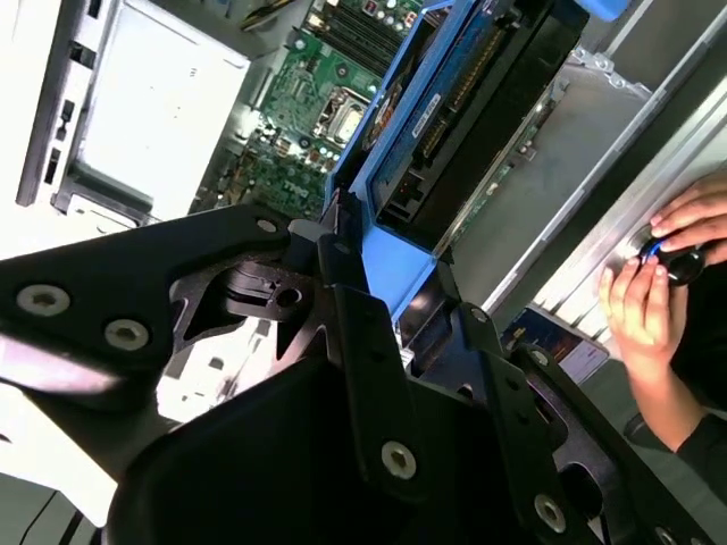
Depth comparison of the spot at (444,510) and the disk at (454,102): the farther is the disk at (454,102).
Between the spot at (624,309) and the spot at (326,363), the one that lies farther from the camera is the spot at (624,309).
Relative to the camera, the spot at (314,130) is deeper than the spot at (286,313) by 12.7 inches.
